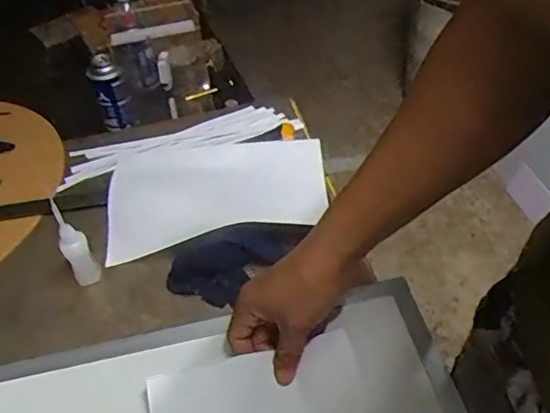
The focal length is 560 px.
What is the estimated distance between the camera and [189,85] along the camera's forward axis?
113.4 cm

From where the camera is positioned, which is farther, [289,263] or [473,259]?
[473,259]

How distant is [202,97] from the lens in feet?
3.83

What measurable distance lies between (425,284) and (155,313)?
3.372ft

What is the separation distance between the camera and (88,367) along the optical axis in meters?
0.54

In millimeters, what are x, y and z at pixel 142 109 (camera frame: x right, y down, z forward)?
(-240, -176, 1021)

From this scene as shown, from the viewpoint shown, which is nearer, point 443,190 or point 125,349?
point 443,190

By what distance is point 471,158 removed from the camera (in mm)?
436

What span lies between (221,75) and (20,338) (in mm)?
722

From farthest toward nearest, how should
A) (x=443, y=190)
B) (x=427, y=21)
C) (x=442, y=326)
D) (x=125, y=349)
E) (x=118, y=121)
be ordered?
1. (x=427, y=21)
2. (x=442, y=326)
3. (x=118, y=121)
4. (x=125, y=349)
5. (x=443, y=190)

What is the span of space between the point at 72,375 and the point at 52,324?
0.336 feet

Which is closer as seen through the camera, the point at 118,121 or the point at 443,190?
the point at 443,190

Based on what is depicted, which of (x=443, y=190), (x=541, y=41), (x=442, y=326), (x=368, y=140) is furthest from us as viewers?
(x=368, y=140)

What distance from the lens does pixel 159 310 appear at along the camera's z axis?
61.7cm

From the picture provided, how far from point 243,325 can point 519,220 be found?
1.27 m

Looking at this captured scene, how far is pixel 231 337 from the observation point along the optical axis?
514 mm

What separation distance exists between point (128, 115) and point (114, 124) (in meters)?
0.04

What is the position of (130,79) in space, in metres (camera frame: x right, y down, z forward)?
(-0.256, -0.224, 0.997)

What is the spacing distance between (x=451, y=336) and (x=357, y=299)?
868 millimetres

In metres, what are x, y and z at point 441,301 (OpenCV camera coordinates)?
(0.439, 0.250, 1.486)

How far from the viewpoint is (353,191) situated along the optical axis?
17.81 inches

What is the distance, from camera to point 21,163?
2.536ft

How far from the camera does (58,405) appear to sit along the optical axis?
527 millimetres
